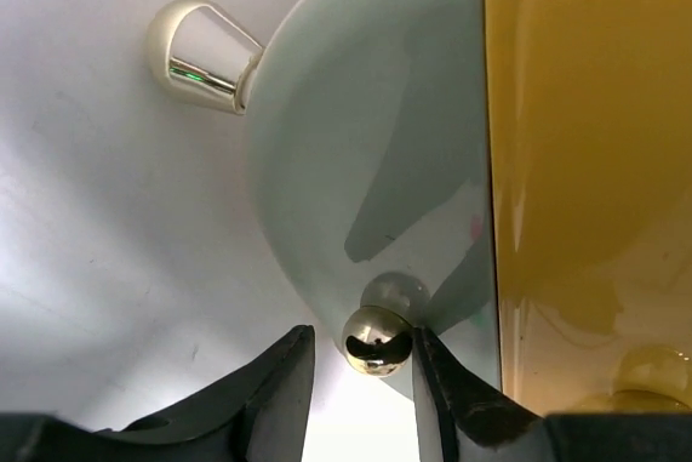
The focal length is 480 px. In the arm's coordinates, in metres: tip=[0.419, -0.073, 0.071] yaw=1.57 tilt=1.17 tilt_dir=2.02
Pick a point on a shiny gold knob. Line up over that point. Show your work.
Shiny gold knob: pixel (375, 340)
Spot straight below the gripper: (361, 337)
Offset right in the image ≈ -0.008 m, ignoring height (the point only appears right of the landing spot because of the viewpoint)
Offset up in the image ≈ 0.006 m
Image right, in the arm's axes = (cos(yaw), sin(yaw)) = (cos(1.57), sin(1.57)) = (0.001, 1.000)
Image up, in the arm's axes = (-sin(yaw), cos(yaw)) = (-1.000, 0.001)
Move = offset right * image right + offset up * image up = -0.008 * (0.001, 1.000) + 0.006 * (-1.000, 0.001) = (-0.006, -0.008) m
Goal = tip + move = (0.419, -0.073) + (-0.006, -0.008) = (0.413, -0.081) m
Length of the move = sqrt((-0.006)^2 + (-0.008)^2) = 0.010 m
Already lined up (within 0.02 m)? 0.010 < 0.02, so yes
